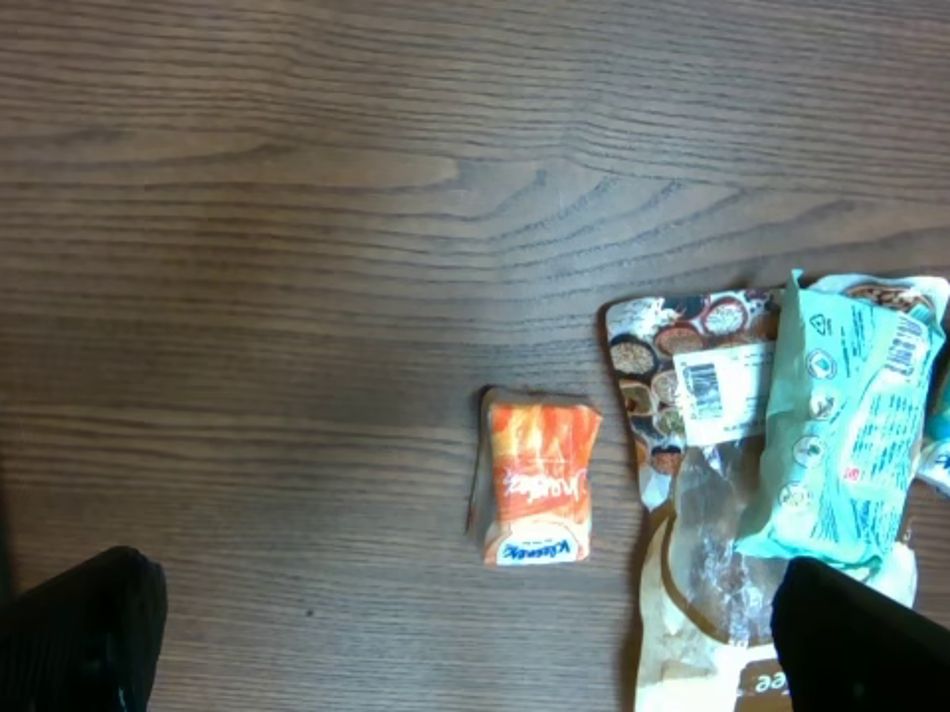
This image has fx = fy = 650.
The breadth of the orange packet is about 5.1 cm.
At its longest, the orange packet measures roughly 7.5 cm.
Looking through the camera, the orange packet is about 27.4 cm away.
